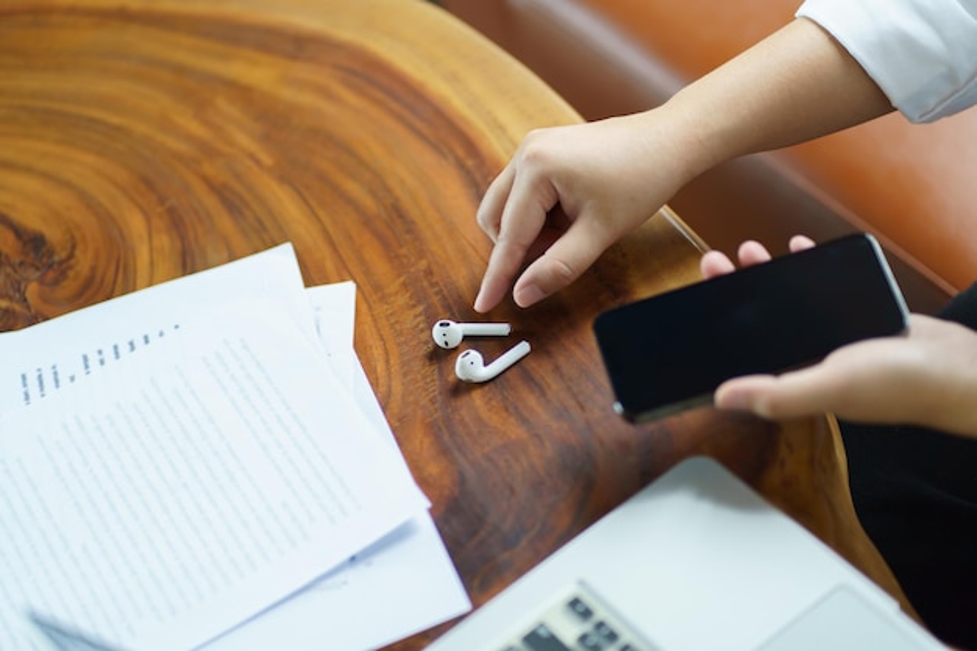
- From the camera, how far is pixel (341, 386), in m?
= 0.741
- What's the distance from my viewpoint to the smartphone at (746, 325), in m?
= 0.669
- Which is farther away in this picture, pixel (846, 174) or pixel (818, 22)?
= pixel (846, 174)
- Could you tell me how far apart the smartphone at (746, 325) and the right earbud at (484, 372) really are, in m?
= 0.136
